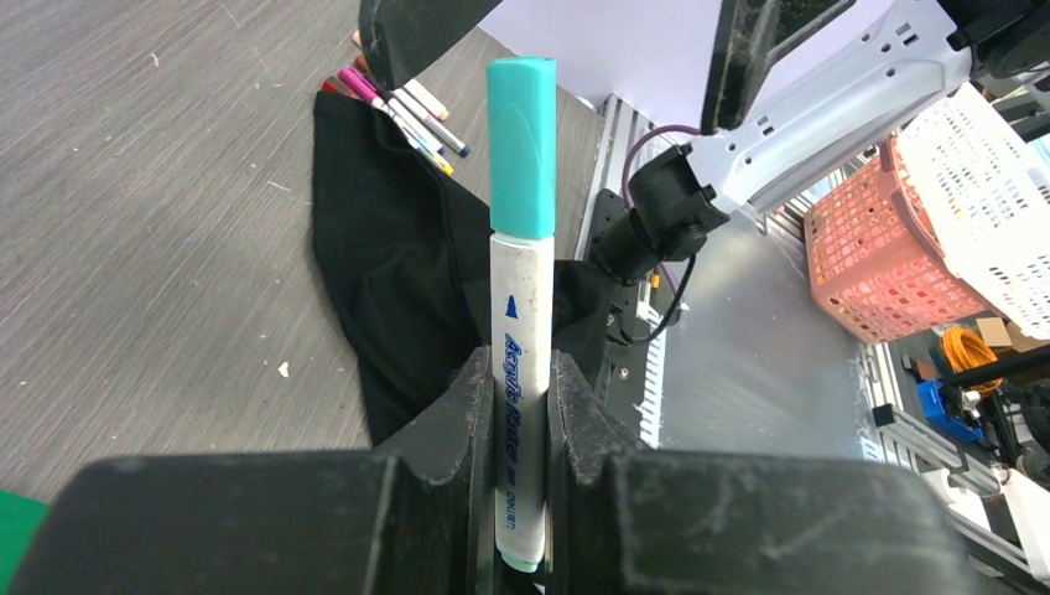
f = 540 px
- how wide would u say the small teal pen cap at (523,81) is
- About 11 millimetres, judging by the image.
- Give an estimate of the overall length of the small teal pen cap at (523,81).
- 31 millimetres.
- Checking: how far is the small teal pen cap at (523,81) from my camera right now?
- Around 86 millimetres.
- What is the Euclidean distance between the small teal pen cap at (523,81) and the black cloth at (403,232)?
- Close to 373 millimetres.
